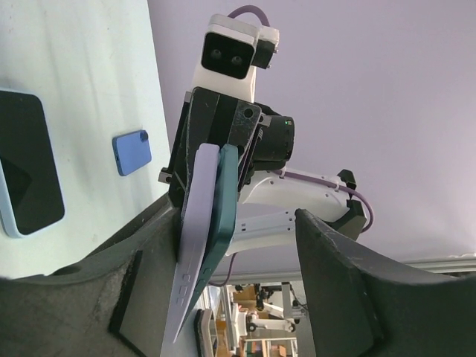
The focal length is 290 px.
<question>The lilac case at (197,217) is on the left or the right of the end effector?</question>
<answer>left</answer>
